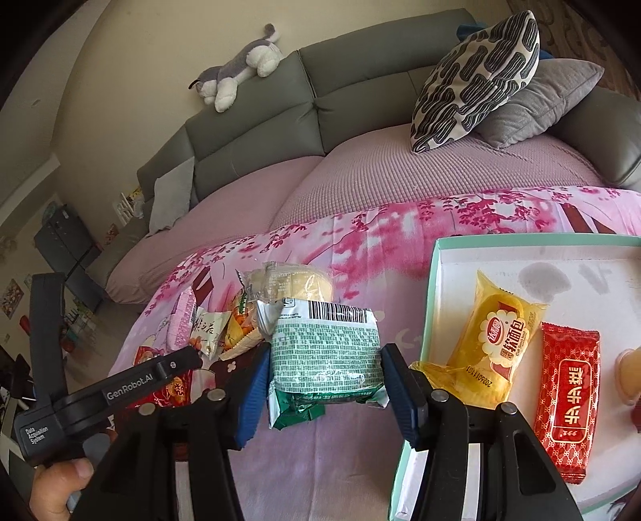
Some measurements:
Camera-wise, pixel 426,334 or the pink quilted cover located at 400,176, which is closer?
pixel 426,334
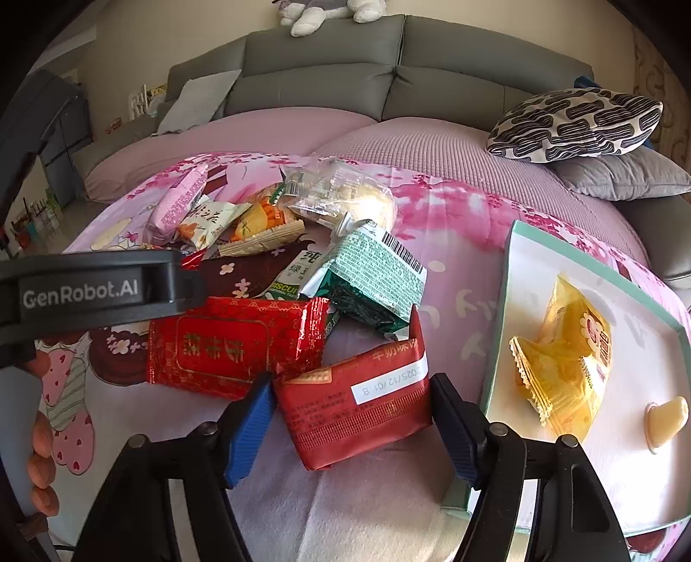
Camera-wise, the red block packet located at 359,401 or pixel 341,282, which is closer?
red block packet located at 359,401
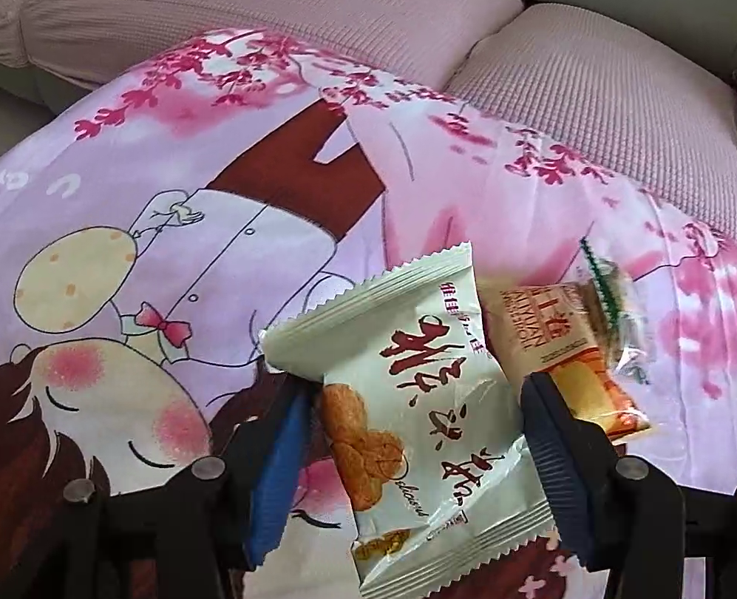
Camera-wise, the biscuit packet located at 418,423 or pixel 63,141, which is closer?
biscuit packet located at 418,423
